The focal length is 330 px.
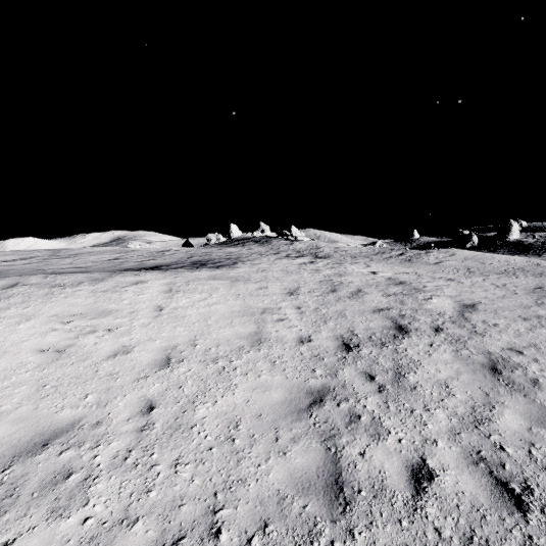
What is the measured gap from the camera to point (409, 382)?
21.0 ft

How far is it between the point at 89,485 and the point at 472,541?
4418mm

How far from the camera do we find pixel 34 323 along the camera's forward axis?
7.76 meters

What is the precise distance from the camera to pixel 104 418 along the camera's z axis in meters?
5.13

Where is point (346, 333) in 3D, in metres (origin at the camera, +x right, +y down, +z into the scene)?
(1.98, 1.63, 8.70)

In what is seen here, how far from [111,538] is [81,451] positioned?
1399mm

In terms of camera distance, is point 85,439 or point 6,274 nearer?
point 85,439

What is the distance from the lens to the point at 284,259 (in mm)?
22818

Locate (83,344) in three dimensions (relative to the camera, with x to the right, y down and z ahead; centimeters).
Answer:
(-407, 155, 724)

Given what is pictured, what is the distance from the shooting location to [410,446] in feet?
15.6

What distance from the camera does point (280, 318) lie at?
932cm

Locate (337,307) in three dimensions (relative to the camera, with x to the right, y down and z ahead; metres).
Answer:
(2.16, 1.17, 10.80)

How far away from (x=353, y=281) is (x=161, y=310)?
30.6 feet

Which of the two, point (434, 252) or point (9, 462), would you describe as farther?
point (434, 252)

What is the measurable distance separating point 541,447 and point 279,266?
1412cm

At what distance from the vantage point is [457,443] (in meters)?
4.82

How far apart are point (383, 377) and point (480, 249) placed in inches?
2267

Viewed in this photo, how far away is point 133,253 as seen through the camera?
27233 mm

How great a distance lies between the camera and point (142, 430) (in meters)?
4.97

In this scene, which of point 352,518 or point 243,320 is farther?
point 243,320

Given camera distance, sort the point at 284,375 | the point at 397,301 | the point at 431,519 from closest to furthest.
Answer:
1. the point at 431,519
2. the point at 284,375
3. the point at 397,301

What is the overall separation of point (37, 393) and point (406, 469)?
5878mm

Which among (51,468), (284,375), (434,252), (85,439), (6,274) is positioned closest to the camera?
(51,468)
